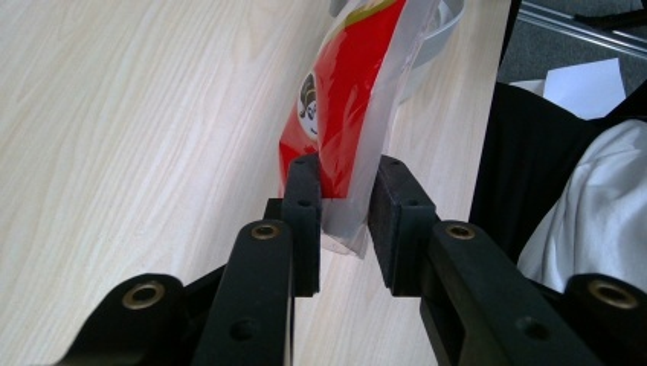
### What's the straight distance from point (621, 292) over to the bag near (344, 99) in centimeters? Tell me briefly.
I get 7.7 cm.

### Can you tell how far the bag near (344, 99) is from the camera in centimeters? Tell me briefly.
Maybe 9.9 cm.

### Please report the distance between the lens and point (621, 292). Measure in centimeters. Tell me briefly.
Roughly 6.2 cm.

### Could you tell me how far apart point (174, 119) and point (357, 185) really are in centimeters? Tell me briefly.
Around 26.3 cm.

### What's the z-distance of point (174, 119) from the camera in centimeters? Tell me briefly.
I'd say 30.7 cm.

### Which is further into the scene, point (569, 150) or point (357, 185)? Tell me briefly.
Point (569, 150) is deeper.

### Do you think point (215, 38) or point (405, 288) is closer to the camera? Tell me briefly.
Point (405, 288).

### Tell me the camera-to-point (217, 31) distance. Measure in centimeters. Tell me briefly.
About 33.8 cm.

